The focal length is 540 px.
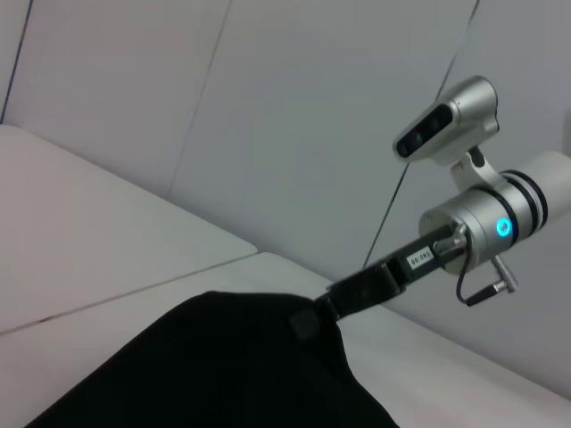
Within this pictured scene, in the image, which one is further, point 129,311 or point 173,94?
point 173,94

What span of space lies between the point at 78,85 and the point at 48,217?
0.399 m

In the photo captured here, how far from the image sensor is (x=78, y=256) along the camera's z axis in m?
0.619

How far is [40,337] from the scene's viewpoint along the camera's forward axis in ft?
1.480

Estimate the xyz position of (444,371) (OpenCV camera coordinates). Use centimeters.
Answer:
(21.3, 19.9, 70.6)

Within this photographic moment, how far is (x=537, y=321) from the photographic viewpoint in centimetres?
79.6

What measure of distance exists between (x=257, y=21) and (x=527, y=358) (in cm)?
66.3

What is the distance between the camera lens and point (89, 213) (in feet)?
2.493

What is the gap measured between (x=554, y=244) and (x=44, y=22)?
93.7 centimetres

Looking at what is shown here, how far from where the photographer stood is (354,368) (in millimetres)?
614

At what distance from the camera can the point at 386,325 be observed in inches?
30.96

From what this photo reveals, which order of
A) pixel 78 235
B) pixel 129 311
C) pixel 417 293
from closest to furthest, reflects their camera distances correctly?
pixel 129 311, pixel 78 235, pixel 417 293

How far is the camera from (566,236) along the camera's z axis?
773 mm

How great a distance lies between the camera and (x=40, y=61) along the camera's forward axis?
1.015 m

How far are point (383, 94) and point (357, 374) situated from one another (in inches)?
17.08

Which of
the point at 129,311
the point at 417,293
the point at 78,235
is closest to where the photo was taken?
the point at 129,311

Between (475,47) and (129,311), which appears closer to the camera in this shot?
(129,311)

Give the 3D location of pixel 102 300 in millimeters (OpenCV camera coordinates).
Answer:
(-177, 83, 547)

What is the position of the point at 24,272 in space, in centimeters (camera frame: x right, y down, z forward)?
(-25.1, 5.5, 54.0)

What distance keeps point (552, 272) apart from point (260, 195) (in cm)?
45.8

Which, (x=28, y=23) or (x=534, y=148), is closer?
(x=534, y=148)

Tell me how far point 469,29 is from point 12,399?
72.5 centimetres

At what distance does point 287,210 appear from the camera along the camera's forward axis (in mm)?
908
